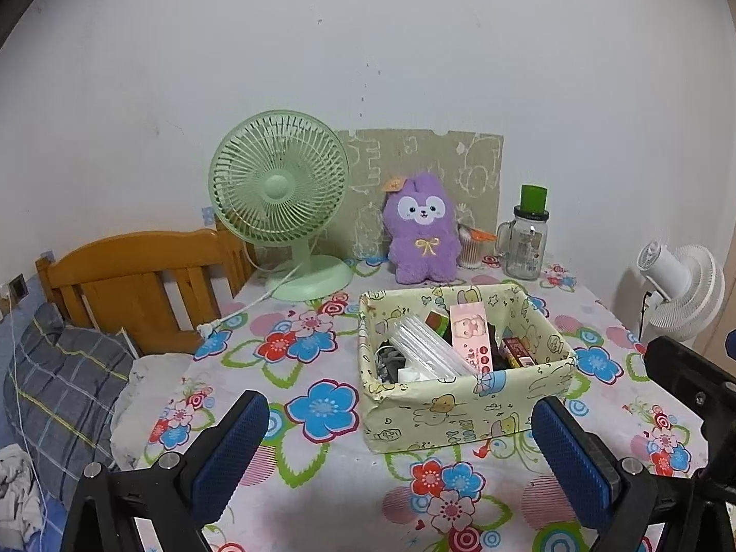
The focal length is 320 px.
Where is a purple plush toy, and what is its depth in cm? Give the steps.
Pixel: (419, 215)
Endpoints: (390, 233), (456, 224)
Span in pixels = √((456 - 390)² + (233 - 224)²) = 67 px
Real span ≈ 12.9 cm
Depth = focal length · real span / span in pixels = 320 · 12.9 / 67 = 61.6 cm
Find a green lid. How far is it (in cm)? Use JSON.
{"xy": [533, 197], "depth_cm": 53.8}
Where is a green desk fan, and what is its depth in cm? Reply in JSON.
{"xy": [278, 174], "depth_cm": 39.5}
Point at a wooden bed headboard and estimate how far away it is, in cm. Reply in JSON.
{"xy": [126, 257], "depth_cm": 61.0}
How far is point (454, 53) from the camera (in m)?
0.499
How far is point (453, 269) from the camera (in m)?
0.597
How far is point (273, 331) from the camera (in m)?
0.464
